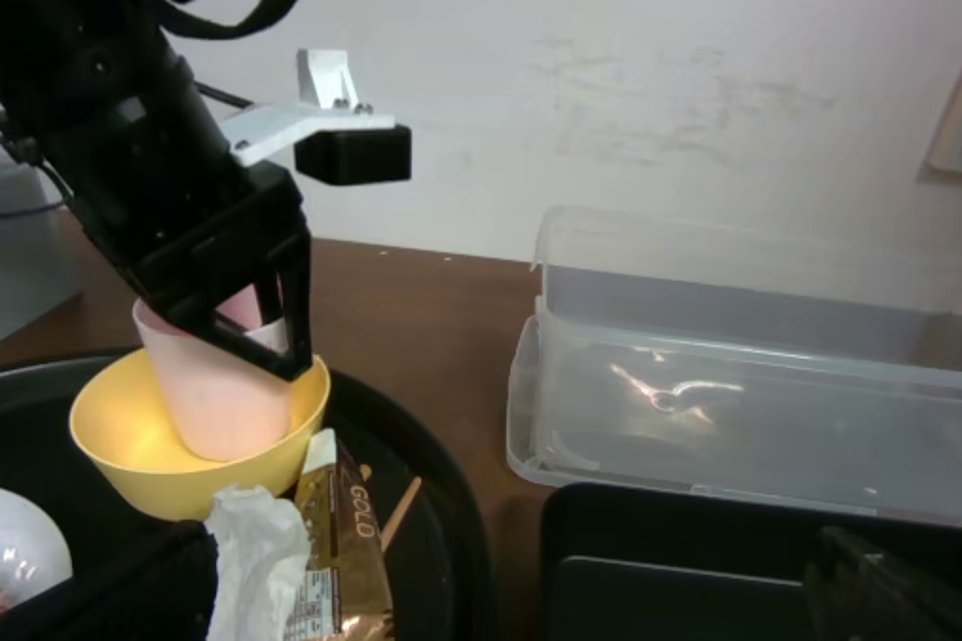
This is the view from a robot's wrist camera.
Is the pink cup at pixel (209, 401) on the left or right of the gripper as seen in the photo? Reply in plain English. In this image, the pink cup at pixel (209, 401) sits on the gripper's left.
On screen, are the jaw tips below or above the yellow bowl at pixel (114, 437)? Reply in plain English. In the picture, the jaw tips are below the yellow bowl at pixel (114, 437).
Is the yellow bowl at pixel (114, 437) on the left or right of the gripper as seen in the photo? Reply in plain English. In this image, the yellow bowl at pixel (114, 437) sits on the gripper's left.
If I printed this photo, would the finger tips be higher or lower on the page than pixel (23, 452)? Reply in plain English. The finger tips are lower in the photo.
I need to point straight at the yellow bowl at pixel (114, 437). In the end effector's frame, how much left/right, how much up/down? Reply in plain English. In gripper coordinates, pointing the fingers straight at the yellow bowl at pixel (114, 437) calls for a shift of 201 millimetres to the left and 108 millimetres down.
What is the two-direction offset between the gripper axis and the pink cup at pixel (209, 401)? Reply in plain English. The in-plane displacement from the gripper axis to the pink cup at pixel (209, 401) amounts to 143 millimetres to the left and 82 millimetres down.
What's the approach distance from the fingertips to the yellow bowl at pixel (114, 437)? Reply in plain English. Along the tool axis, the yellow bowl at pixel (114, 437) sits beyond the tool tip by 187 millimetres.
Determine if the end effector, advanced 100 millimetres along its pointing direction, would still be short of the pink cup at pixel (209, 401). Yep
